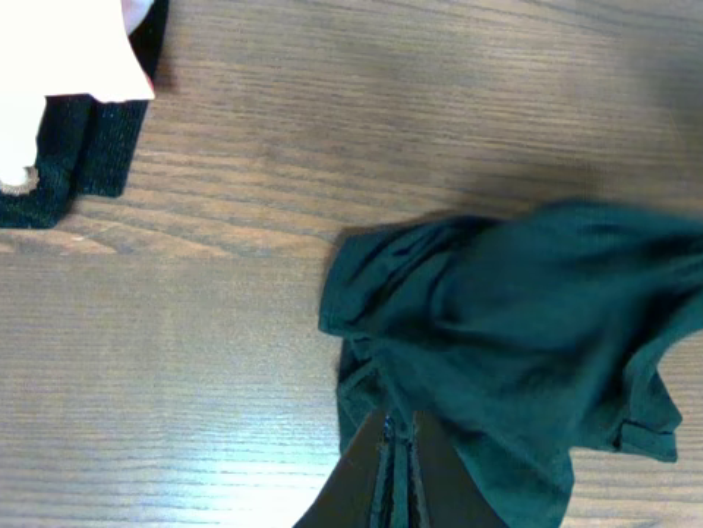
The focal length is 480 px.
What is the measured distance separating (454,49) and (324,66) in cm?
10.1

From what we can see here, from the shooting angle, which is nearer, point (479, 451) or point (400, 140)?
point (479, 451)

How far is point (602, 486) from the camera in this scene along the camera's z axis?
31.0 centimetres

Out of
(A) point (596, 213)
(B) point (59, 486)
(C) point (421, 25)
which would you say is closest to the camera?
(B) point (59, 486)

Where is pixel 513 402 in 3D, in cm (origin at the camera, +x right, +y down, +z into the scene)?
(10.8, 9.2, 30.9)

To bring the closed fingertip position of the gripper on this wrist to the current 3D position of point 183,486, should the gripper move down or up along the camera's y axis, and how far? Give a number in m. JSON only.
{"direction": "down", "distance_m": 0.102}

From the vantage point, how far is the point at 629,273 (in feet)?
1.098

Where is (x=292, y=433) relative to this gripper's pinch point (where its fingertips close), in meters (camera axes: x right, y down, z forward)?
(-0.044, 0.074, 0.213)

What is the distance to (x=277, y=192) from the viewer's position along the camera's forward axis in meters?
0.334

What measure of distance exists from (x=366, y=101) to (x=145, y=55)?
0.155 meters

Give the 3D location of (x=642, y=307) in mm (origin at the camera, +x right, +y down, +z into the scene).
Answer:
(214, 32, 332)

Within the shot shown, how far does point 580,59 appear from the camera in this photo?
0.364m

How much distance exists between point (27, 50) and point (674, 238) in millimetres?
428

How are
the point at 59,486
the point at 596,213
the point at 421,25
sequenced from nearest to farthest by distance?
the point at 59,486 → the point at 596,213 → the point at 421,25

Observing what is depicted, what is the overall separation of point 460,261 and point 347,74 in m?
0.161

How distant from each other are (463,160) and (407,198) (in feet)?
0.170

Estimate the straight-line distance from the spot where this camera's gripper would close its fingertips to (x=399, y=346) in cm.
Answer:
21.7

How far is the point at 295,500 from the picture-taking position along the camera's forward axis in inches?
11.86

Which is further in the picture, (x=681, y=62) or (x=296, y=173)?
(x=681, y=62)

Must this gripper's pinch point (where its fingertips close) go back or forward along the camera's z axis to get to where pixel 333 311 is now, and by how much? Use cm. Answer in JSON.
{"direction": "forward", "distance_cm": 22.3}

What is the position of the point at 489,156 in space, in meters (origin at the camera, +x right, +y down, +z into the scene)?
(0.103, -0.080, 0.346)

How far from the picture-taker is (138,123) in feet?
1.103

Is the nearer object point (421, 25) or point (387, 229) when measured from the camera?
point (387, 229)

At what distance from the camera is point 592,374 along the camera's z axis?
31.5 cm

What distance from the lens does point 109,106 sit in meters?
0.328

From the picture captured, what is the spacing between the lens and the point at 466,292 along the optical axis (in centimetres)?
32.3

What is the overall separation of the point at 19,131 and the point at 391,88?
0.231 m
